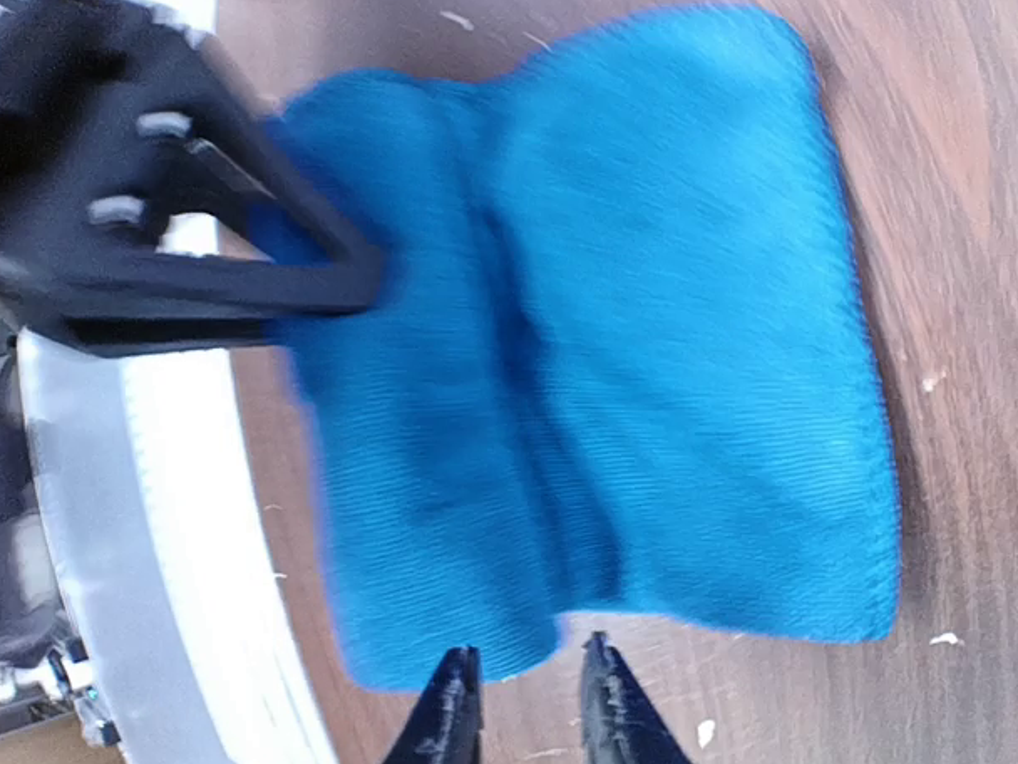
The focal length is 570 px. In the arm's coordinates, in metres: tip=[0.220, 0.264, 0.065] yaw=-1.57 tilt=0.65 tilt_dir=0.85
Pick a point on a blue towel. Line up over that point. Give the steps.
Blue towel: pixel (605, 397)
Going straight down, the gripper lands at: (617, 594)
Gap right in the picture ≈ -0.004 m
Gap up in the picture ≈ 0.047 m
Picture right, in the arm's axes = (cos(yaw), sin(yaw)) = (cos(-1.57), sin(-1.57)) = (0.001, -1.000)
Picture up, in the arm's axes = (-sin(yaw), cos(yaw)) = (1.000, 0.001)
Move = gap right * picture right + gap up * picture up = -0.004 * (0.001, -1.000) + 0.047 * (1.000, 0.001) = (0.047, 0.004) m
New position = tip + move = (0.220, 0.264) + (0.047, 0.004) = (0.267, 0.268) m
Distance to move = sqrt(0.047^2 + 0.004^2) = 0.047 m
Lined up to begin with (within 0.02 m)? 0.047 >= 0.02, so no
